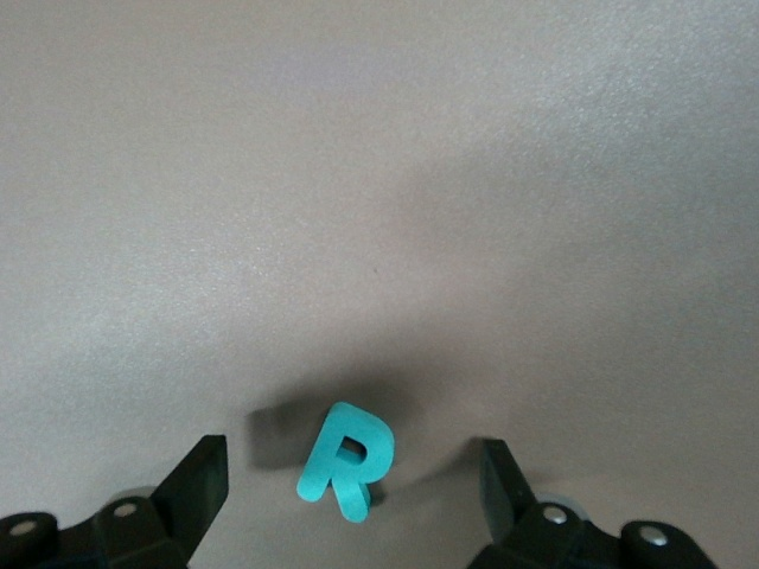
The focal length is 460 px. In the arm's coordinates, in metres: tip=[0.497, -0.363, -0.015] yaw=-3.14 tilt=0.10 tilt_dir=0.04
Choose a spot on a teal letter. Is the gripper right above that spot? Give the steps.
Teal letter: at (333, 462)
Spot straight below the gripper: (354, 463)
Error right in the picture ≈ -0.003 m
Error up in the picture ≈ 0.008 m
Picture right, in the arm's axes = (cos(yaw), sin(yaw)) = (cos(-3.14), sin(-3.14)) = (-1.000, -0.002)
Picture up, in the arm's axes = (-sin(yaw), cos(yaw)) = (0.002, -1.000)
Move = error right × picture right + error up × picture up = -0.003 × (-1.000, -0.002) + 0.008 × (0.002, -1.000) = (0.003, -0.008) m
Goal = tip + move = (0.497, -0.363) + (0.003, -0.008) = (0.500, -0.371) m
Distance to move = √(0.003² + (-0.008)²) = 0.009 m
Lined up (within 0.02 m)? 0.009 < 0.02, so yes
